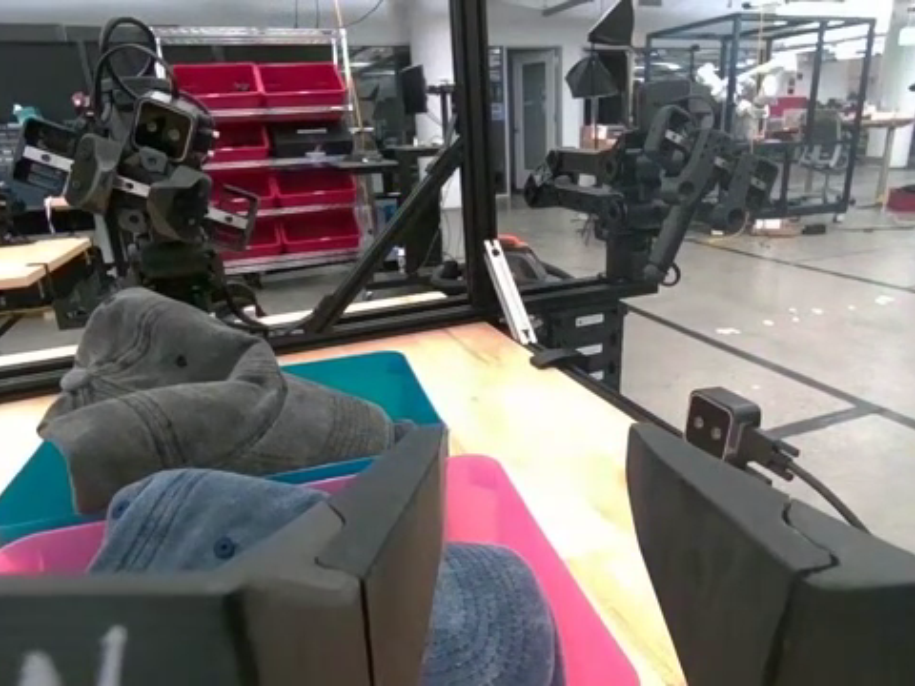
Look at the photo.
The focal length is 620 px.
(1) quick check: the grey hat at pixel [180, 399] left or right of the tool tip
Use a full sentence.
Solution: To bring the tool in line with the grey hat at pixel [180, 399], nudge it left.
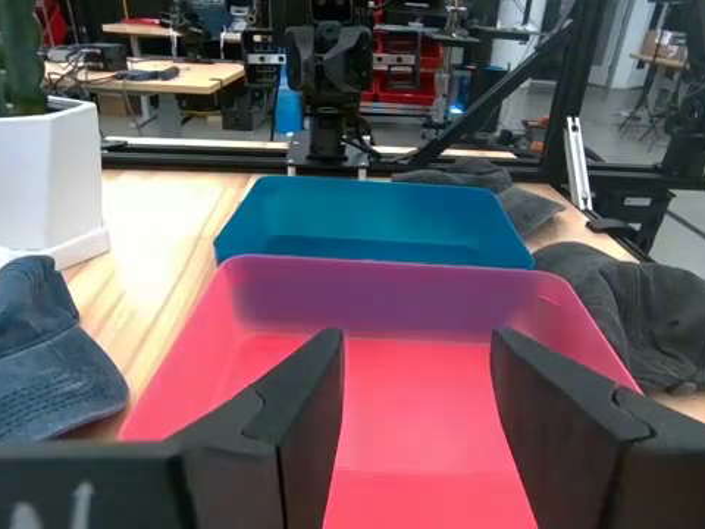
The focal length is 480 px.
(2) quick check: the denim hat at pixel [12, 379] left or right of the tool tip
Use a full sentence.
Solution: To bring the tool in line with the denim hat at pixel [12, 379], nudge it left.
